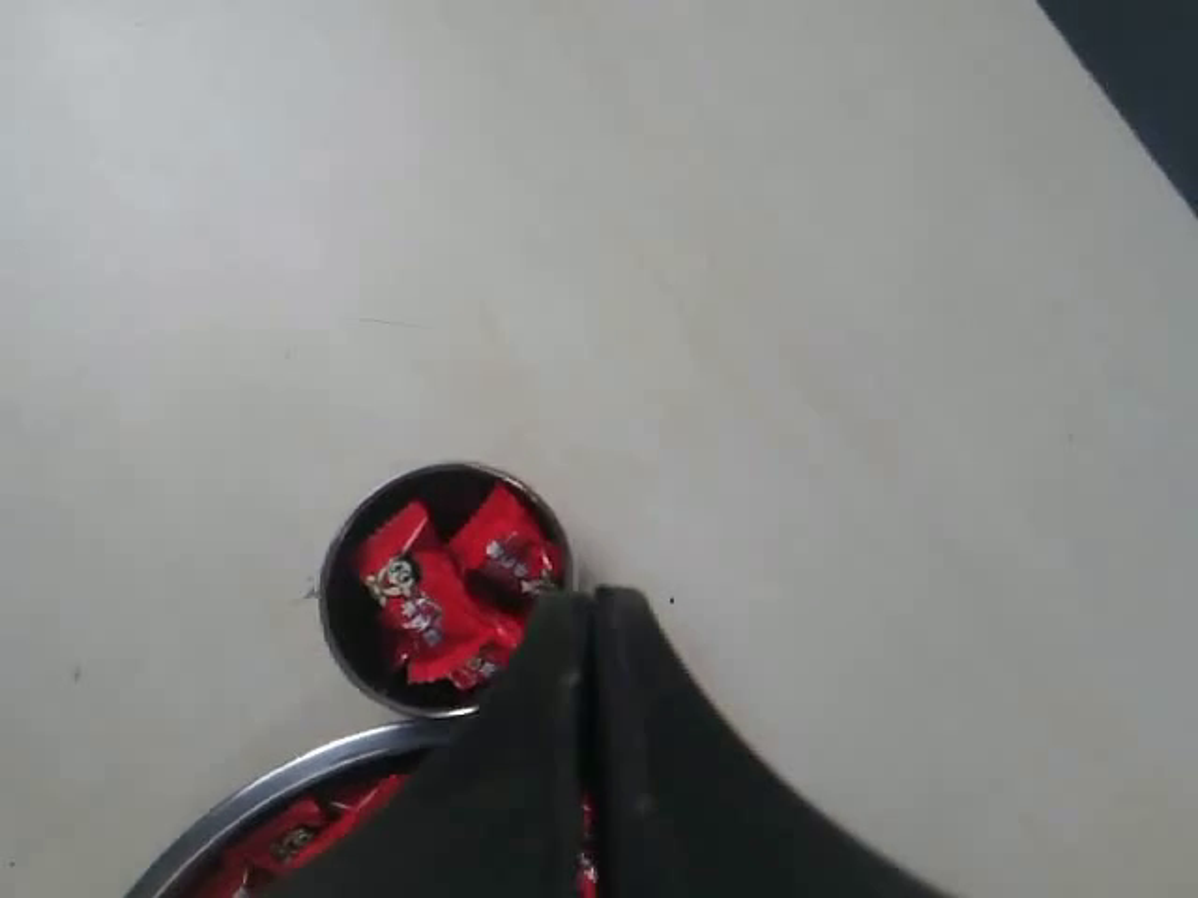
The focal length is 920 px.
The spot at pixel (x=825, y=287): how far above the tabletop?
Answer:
Its height is 0.0 in.
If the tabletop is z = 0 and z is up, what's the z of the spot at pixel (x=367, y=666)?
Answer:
It's 2.9 in up.
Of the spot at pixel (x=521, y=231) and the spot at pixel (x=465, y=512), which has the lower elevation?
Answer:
It's the spot at pixel (x=521, y=231).
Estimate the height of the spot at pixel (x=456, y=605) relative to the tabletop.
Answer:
Its height is 3.0 in.
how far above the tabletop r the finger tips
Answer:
The drop is 8.0 in.
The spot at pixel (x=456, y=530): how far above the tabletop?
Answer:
Its height is 2.4 in.
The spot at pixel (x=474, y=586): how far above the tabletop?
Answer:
Its height is 2.5 in.
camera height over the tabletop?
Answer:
It's 12.8 in up.
